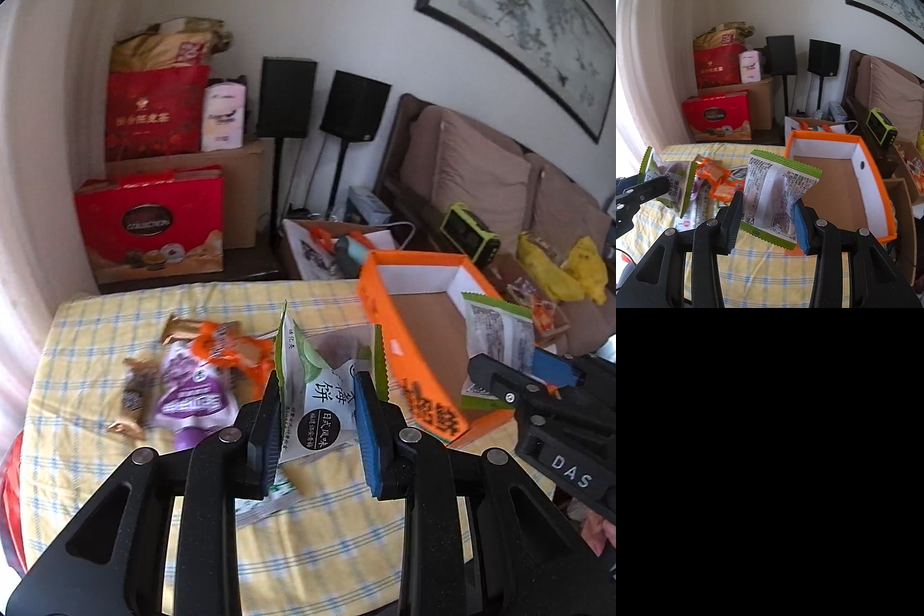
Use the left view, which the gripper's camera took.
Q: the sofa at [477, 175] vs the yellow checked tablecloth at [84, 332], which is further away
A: The sofa
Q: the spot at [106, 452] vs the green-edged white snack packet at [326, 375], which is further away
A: The spot at [106, 452]
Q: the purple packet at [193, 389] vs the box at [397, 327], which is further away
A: The box
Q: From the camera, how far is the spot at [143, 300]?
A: Approximately 33.3 centimetres
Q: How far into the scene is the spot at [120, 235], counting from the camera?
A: Approximately 50.6 centimetres
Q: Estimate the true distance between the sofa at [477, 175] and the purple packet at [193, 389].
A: Approximately 101.7 centimetres
